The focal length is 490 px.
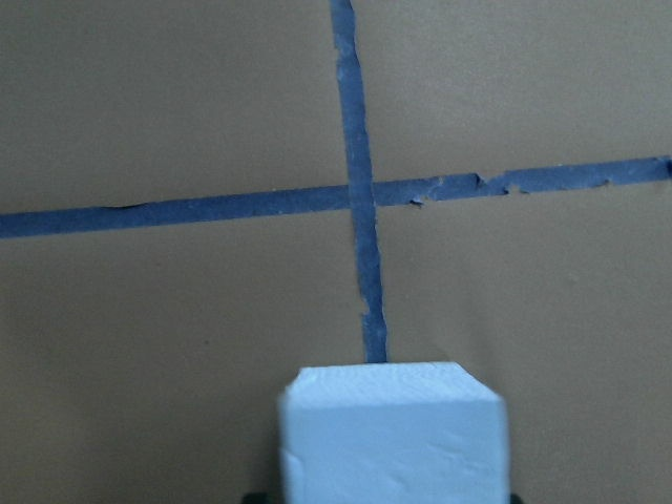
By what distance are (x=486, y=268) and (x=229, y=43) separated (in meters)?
0.14

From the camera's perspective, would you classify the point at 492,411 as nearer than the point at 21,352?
Yes

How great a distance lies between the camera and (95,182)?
19.6 cm

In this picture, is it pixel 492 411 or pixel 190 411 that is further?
pixel 190 411

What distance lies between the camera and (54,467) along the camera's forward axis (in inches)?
7.42

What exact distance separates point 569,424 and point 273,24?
198 mm

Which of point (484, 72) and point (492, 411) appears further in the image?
point (484, 72)

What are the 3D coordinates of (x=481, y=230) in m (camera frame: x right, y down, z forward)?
(0.057, -0.008, 0.193)

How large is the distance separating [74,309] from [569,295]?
19.6 centimetres

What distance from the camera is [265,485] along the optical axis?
0.615ft

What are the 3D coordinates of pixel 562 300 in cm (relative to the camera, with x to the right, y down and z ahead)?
(8.8, 2.0, 19.1)

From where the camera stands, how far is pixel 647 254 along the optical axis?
19.1 centimetres

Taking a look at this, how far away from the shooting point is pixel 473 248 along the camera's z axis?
0.19 m

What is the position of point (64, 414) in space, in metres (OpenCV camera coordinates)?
(-0.107, 0.064, 0.190)

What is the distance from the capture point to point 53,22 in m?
0.20

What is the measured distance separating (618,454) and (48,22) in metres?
0.29

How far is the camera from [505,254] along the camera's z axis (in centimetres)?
19.2

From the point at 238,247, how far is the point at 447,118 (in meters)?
0.10

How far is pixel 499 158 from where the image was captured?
0.639 feet

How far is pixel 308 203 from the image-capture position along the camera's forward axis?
194 mm

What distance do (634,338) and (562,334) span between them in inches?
1.12
